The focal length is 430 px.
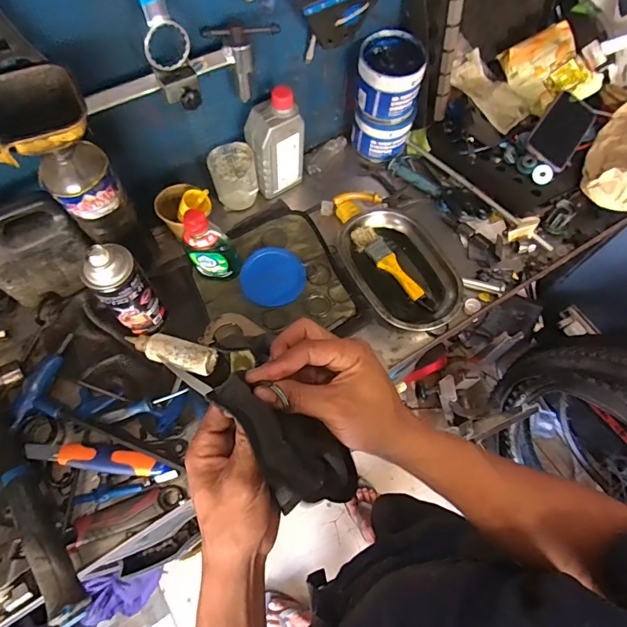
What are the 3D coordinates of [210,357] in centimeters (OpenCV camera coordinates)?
(-14.2, 6.1, 60.0)

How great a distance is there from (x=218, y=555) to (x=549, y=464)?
54.12 inches

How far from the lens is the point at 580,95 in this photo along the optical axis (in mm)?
739

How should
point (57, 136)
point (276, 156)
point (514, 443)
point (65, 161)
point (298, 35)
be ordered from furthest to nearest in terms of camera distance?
point (514, 443)
point (276, 156)
point (298, 35)
point (65, 161)
point (57, 136)

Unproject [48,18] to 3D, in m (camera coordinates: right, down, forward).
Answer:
(-0.261, -0.291, 0.426)

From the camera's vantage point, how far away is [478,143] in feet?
2.420

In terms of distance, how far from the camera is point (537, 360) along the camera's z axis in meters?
1.161

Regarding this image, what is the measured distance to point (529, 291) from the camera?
127.9cm

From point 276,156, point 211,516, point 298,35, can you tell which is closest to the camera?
point 211,516

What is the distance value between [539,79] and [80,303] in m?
0.852

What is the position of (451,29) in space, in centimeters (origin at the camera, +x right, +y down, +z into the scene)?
(20.3, -41.8, 63.7)

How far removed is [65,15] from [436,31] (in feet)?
1.694

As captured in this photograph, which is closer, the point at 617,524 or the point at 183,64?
the point at 617,524

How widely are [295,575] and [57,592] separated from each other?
36.44 inches

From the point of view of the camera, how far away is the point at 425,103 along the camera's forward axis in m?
0.740

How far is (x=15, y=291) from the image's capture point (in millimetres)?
599

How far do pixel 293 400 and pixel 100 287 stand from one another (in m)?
0.331

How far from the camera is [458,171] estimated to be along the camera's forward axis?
0.763 metres

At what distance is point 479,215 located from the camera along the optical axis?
73.5 centimetres

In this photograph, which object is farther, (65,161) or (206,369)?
(206,369)

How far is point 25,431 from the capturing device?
0.576m

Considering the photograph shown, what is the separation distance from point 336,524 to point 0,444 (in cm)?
100.3

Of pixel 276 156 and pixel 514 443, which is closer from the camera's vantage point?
pixel 276 156
